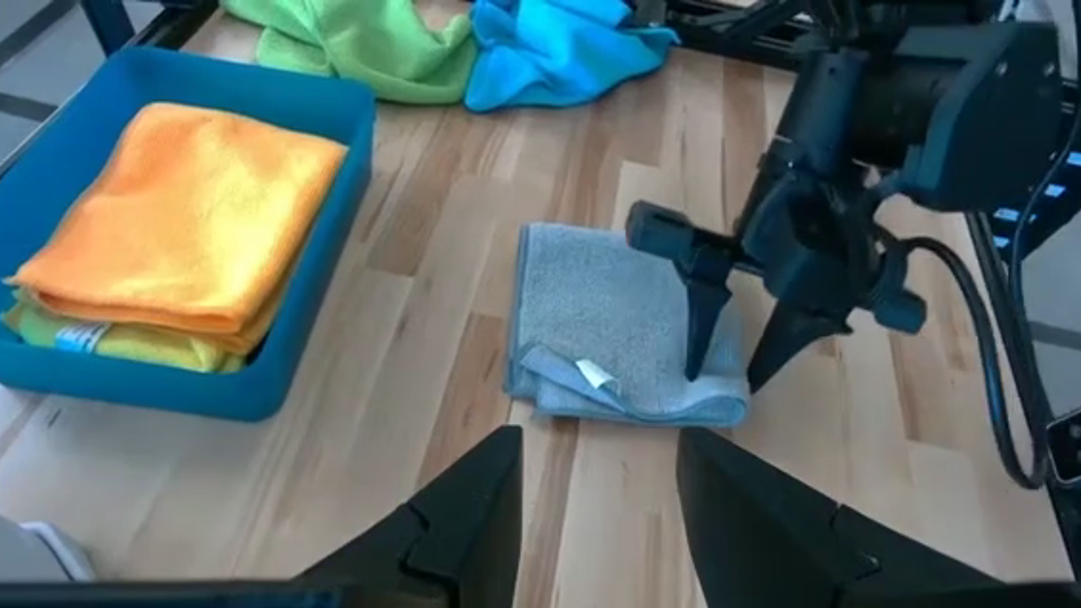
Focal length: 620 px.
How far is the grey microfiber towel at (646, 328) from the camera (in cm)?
42.9
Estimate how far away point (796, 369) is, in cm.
43.4
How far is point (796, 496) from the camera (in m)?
0.08
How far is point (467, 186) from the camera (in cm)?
49.6
